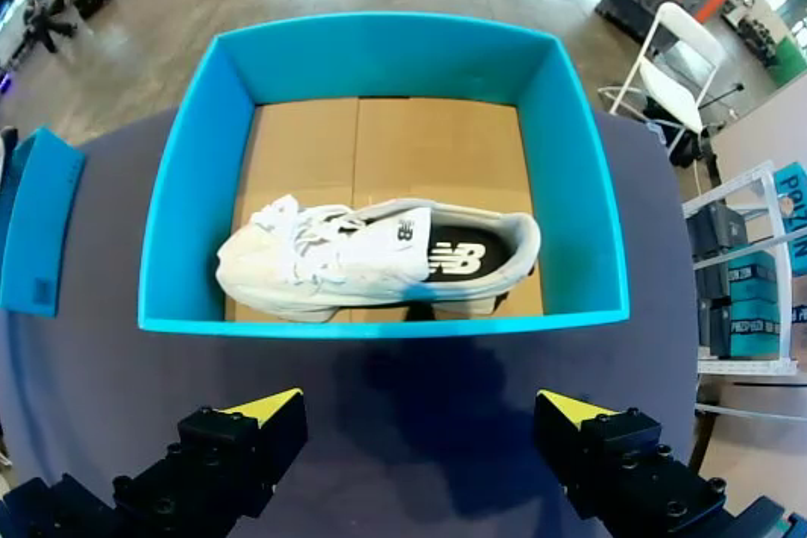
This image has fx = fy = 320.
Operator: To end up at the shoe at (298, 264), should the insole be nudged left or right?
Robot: left
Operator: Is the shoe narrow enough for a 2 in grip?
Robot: no
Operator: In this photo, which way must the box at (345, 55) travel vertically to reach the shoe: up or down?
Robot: down
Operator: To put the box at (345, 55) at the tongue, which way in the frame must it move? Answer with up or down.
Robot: down
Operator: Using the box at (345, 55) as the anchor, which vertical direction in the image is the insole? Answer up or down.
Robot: down
